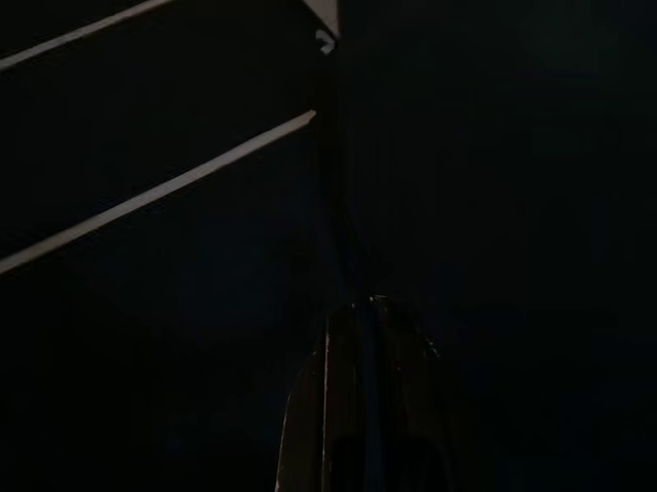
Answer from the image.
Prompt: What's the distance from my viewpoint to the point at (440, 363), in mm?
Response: about 77 millimetres

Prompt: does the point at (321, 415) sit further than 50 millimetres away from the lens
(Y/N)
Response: Y

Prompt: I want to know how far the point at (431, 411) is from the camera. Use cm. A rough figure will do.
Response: about 7 centimetres

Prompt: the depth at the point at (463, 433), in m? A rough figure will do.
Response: about 0.06 metres

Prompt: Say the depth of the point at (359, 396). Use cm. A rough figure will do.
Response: about 7 centimetres

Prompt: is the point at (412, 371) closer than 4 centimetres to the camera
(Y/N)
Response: N

